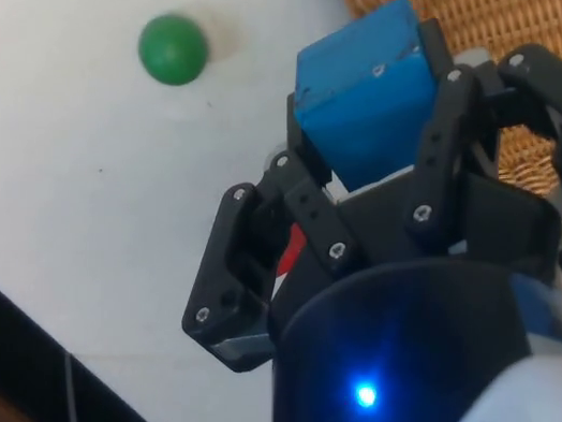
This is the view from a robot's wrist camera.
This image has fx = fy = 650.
width of the green ball at pixel (172, 46): 0.042m
the green ball at pixel (172, 46) depth from viewpoint: 0.397m
